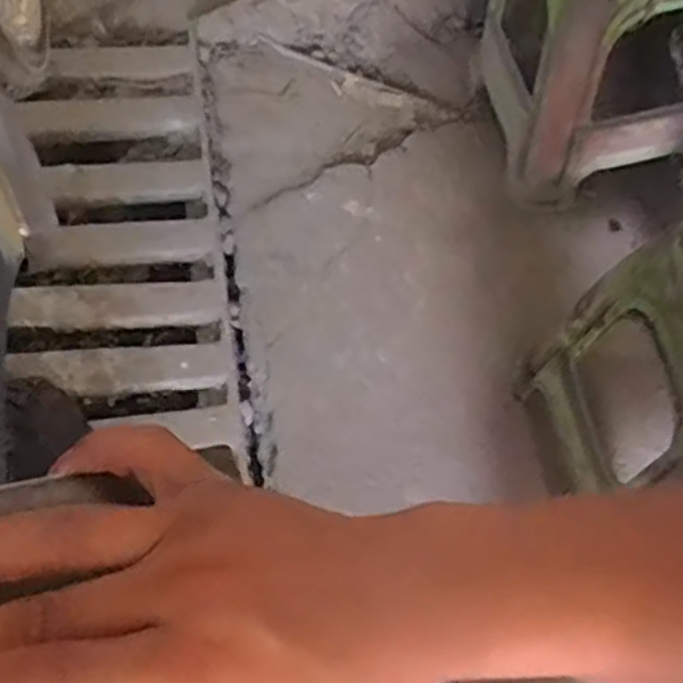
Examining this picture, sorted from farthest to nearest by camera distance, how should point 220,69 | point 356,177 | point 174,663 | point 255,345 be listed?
point 220,69, point 356,177, point 255,345, point 174,663

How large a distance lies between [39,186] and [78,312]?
9.82 inches

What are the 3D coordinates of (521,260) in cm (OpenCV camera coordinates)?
(31.7, -14.1, 141.1)

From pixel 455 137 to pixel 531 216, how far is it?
222 millimetres

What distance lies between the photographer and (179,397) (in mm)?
1399

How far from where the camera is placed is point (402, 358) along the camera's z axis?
1.317 metres

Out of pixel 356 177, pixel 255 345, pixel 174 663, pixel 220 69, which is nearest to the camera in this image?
pixel 174 663

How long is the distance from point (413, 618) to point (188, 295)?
1179mm

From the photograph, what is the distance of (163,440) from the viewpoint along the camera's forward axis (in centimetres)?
26.6

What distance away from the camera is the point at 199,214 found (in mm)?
1478

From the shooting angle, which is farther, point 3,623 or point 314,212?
point 314,212

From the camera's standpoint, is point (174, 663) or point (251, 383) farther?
point (251, 383)

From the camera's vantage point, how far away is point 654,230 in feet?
4.890

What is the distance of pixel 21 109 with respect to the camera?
1.568 meters

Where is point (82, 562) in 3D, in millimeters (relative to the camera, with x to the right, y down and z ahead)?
(-72, 62, 227)

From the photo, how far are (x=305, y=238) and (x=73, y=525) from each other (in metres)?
1.202

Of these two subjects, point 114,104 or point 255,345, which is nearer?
point 255,345

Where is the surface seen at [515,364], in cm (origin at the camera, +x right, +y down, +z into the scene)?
(29.6, 3.9, 136.2)

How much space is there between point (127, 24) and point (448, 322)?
917 mm

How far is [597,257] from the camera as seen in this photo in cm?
143.4

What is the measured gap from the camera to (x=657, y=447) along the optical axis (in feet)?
4.178

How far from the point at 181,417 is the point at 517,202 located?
2.253 feet

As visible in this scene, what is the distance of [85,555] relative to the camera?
8.94 inches
